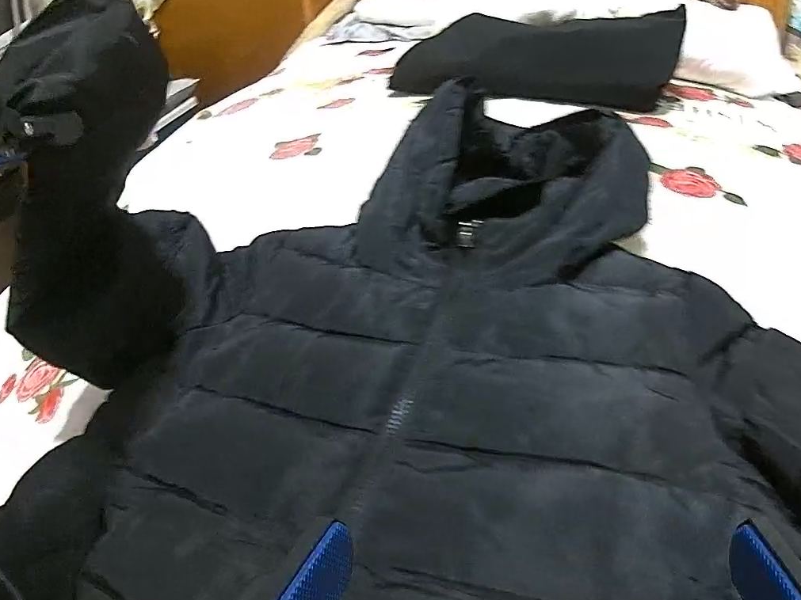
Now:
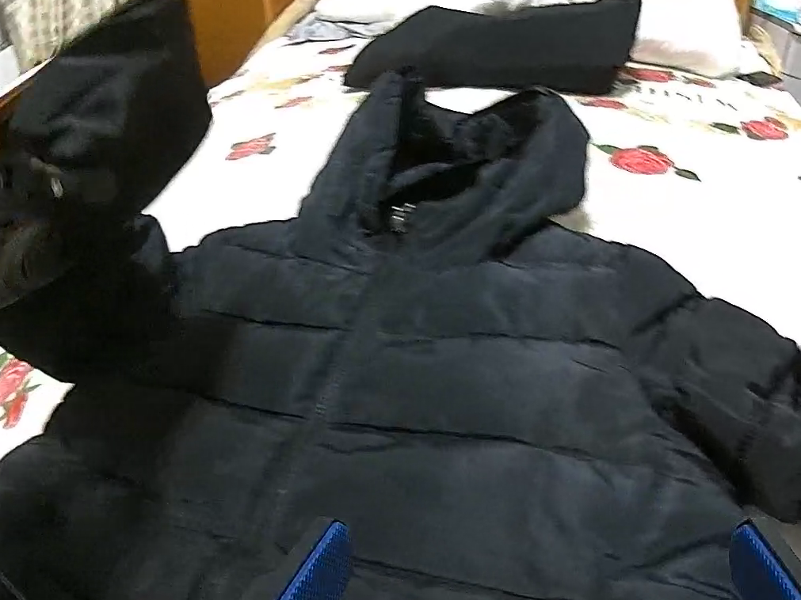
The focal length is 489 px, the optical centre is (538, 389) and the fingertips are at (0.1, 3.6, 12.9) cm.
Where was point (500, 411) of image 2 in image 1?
[577, 435]
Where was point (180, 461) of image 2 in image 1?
[246, 474]
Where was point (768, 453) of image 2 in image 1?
out of view
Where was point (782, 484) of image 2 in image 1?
out of view
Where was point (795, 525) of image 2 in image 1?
out of view
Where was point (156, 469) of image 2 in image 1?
[220, 481]
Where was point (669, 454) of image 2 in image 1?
[738, 482]
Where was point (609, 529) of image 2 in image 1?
[685, 553]
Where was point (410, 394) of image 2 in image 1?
[485, 414]
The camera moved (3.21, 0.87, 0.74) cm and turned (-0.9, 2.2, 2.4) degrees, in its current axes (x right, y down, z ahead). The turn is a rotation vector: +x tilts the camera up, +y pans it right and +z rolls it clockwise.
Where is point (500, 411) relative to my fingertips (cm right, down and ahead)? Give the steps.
In image 1: (577, 435)
Lens distortion: small
Without the rotation = (577, 435) rotated by (0.9, -2.2, -2.4) degrees = (560, 426)
Shift in x = 560 − 500 = 60 px
Pixels from centre = 560 − 538 = 22 px
Depth = (focal length × move right − pixels from centre × move ahead) ÷ shift = (489 × 3.21 − 22 × 0.74) ÷ 60 = (1569.69 − 16.28) ÷ 60 = 1553.41 ÷ 60 = 25.9 cm
Right of the camera = (x − centre x) × depth ÷ focal length = (500 − 538) × 25.9 ÷ 489 = -2.0 cm
Down from the camera = (y − centre y) × depth ÷ focal length = (411 − 389) × 25.9 ÷ 489 = 1.2 cm
Offset = (right, down, depth) − fingertips = (-2.0, 1.2, 25.9) − (0.1, 3.6, 12.9) = (-2.1, -2.4, 13.0) cm
Would the fingertips close on that exact spot? no
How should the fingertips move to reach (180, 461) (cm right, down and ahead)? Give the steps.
In image 1: (246, 474)
Lens distortion: too large to triangulate
Depth ≈ 21.5 cm
Right of the camera ≈ -19.8 cm
Down from the camera ≈ 4.0 cm
Offset = (right, down, depth) − fingertips = (-19.8, 4.0, 21.5) − (0.1, 3.6, 12.9) = (-19.9, 0.4, 8.6) cm
Would the fingertips close on that exact spot? no
